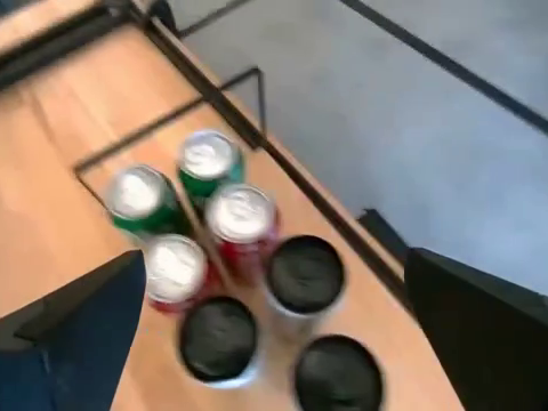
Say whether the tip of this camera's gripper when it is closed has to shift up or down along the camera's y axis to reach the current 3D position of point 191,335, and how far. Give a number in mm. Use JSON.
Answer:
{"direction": "down", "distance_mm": 63}

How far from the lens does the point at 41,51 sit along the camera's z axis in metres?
0.626

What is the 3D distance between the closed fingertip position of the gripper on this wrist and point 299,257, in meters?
0.145

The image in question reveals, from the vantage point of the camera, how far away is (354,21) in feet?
6.136

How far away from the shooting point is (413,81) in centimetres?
166.5

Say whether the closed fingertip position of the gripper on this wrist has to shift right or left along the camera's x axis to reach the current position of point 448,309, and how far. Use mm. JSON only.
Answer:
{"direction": "right", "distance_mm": 41}

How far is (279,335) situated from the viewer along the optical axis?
1.285 feet

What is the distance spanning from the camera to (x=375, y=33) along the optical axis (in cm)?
182.2

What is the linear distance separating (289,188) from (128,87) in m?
0.345

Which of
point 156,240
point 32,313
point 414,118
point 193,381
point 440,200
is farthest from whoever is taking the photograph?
point 414,118

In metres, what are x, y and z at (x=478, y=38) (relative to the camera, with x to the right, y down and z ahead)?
(0.938, -0.771, 1.787)

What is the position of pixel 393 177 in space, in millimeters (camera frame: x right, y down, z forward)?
(442, -105, 1436)

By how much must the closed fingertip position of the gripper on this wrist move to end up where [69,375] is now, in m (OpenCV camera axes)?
(-0.038, 0.013, -0.046)

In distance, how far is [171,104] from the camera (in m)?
0.578

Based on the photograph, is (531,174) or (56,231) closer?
(56,231)

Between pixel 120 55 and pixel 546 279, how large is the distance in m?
1.393

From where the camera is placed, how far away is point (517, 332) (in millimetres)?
73

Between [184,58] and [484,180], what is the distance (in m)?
1.247

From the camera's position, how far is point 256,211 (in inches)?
11.97

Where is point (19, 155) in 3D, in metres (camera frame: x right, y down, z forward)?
(-0.394, -0.077, 0.538)

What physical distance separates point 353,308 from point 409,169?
3.837ft

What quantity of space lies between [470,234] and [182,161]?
49.50 inches

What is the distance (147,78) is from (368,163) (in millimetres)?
1034

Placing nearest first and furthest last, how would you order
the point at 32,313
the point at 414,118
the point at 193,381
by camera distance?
the point at 32,313, the point at 193,381, the point at 414,118

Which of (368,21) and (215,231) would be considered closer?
(215,231)

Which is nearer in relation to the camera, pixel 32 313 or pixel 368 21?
pixel 32 313

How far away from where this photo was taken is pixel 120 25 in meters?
0.670
